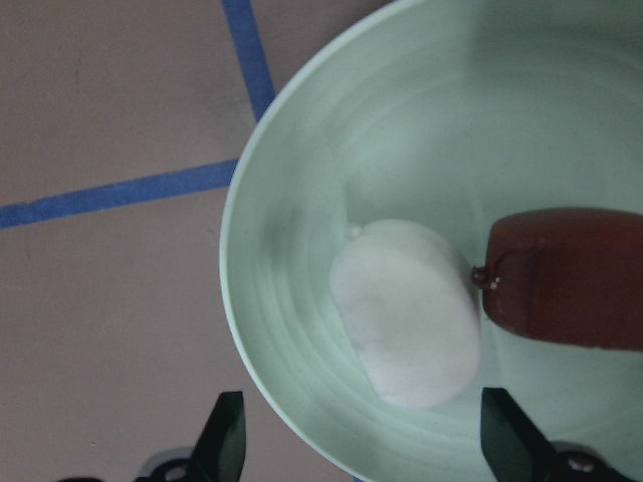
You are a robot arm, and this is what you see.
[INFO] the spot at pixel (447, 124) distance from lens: 16.3 cm
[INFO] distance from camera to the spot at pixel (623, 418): 18.8 cm
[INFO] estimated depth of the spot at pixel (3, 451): 29.0 cm
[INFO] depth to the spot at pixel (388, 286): 15.4 cm
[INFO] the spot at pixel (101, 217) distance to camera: 20.6 cm
